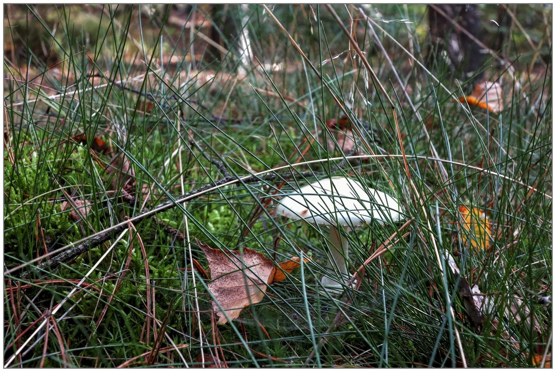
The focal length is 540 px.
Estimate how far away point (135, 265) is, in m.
0.30
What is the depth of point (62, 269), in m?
0.28
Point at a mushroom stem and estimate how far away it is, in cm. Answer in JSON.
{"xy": [336, 262], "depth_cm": 30.3}
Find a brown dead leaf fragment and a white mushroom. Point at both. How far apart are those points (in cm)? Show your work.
Brown dead leaf fragment: pixel (236, 279), depth ≈ 27.5 cm
White mushroom: pixel (338, 212), depth ≈ 29.6 cm
Gap in the image plane ≈ 6.3 cm
Depth gap = 29.6 − 27.5 = 2.1 cm
Straight-line distance = √(gap in the image plane² + depth gap²) = √(6.3² + 2.1²) = 6.6 cm
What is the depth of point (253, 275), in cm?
27.9
